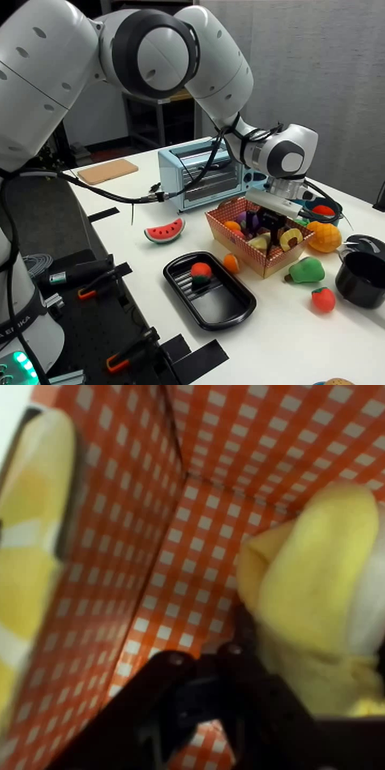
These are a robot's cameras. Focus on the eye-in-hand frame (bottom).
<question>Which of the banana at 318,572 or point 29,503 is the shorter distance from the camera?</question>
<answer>point 29,503</answer>
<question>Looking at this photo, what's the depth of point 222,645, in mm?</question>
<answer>approximately 127 millimeters</answer>
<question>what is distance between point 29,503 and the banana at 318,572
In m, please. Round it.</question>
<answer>approximately 0.08 meters</answer>
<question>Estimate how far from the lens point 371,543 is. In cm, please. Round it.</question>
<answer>approximately 11 centimeters</answer>
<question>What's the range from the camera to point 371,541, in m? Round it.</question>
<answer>approximately 0.11 meters</answer>
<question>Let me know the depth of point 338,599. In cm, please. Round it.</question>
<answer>approximately 11 centimeters</answer>
